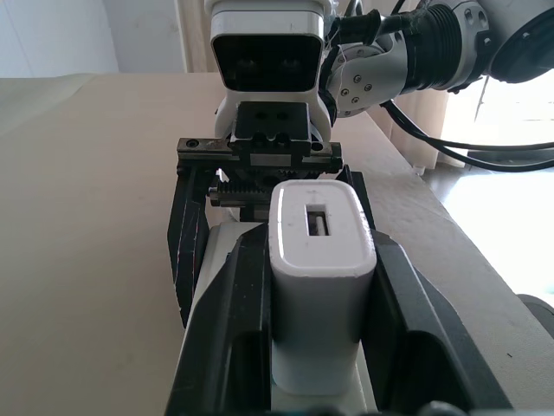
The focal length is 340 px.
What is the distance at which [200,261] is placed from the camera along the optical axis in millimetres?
146

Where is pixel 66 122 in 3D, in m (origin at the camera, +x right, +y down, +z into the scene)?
(-0.249, -0.103, 0.400)

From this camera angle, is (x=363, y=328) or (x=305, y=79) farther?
(x=305, y=79)

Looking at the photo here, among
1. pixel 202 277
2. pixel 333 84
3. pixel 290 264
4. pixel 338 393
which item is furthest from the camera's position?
pixel 333 84

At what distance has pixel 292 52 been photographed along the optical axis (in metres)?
0.130

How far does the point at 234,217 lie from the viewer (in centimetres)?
20.5

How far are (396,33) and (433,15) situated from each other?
0.094 feet

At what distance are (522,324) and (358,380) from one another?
0.114 m

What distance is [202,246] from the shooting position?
0.493ft

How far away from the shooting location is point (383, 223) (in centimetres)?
22.9

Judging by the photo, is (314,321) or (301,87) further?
(301,87)

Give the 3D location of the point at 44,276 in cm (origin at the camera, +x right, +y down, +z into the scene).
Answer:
(-12.9, 3.8, 18.8)

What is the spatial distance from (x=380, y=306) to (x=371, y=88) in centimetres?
21.1

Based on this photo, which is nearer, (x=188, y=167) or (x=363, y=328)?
(x=363, y=328)

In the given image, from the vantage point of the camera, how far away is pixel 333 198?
86mm

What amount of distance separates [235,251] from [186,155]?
3.74 inches

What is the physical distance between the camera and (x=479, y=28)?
229 millimetres

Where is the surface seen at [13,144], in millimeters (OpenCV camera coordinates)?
(-270, -67, 345)

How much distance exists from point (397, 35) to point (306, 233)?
215mm

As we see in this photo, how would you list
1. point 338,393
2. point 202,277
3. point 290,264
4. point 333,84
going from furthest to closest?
1. point 333,84
2. point 202,277
3. point 338,393
4. point 290,264

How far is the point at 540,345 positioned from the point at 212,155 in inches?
6.72

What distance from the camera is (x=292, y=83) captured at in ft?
0.497

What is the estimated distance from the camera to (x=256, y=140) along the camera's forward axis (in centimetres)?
15.6
